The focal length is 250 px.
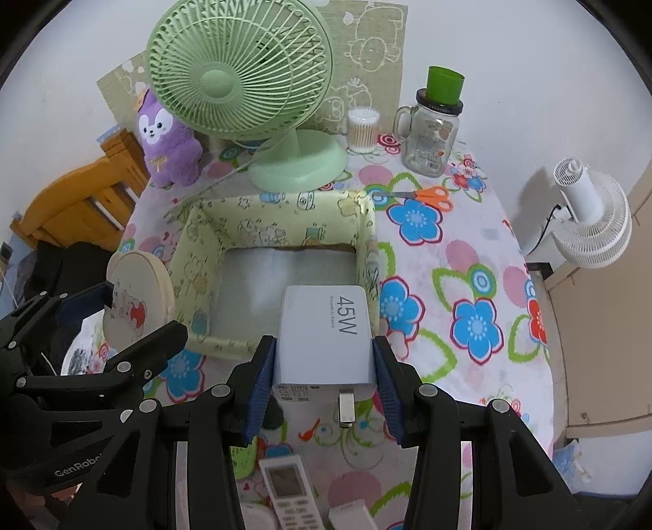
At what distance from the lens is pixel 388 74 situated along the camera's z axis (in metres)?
0.327

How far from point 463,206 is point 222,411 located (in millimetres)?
409

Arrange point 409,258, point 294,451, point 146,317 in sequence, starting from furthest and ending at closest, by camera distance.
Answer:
point 409,258 > point 294,451 > point 146,317

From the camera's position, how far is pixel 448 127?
284 mm

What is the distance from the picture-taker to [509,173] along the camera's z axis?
502mm

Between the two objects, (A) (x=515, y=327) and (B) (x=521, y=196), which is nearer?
(A) (x=515, y=327)

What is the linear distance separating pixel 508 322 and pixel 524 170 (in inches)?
20.61

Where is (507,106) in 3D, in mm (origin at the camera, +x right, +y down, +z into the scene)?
(396, -372, 332)

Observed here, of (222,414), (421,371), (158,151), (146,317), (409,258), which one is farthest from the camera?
(158,151)

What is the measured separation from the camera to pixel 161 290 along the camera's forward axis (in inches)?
4.65

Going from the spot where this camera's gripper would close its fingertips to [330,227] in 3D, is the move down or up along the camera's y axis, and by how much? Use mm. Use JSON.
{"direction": "up", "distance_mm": 92}

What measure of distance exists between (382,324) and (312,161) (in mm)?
277

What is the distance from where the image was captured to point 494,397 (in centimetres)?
22.2

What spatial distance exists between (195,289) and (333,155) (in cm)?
30.2

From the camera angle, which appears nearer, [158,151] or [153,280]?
[153,280]

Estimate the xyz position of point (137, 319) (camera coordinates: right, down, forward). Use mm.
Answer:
(-112, 24, 119)

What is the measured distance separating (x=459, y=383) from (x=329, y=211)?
23.8cm

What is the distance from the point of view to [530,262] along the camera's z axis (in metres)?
0.992

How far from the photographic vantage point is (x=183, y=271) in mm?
228

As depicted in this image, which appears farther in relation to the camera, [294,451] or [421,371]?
[421,371]

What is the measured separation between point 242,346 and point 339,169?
1.061 feet

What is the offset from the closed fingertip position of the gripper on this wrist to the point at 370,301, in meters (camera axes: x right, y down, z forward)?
(0.034, -0.020, 0.058)

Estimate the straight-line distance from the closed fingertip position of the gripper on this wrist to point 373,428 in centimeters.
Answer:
16.3

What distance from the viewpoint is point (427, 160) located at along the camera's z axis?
0.344 metres

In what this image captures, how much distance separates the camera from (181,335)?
0.389 feet

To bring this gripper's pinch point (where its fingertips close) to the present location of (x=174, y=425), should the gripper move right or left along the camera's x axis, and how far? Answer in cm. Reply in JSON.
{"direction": "left", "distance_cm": 4.9}

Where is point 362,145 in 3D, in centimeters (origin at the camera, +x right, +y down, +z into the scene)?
(6.8, -23.8, 40.0)
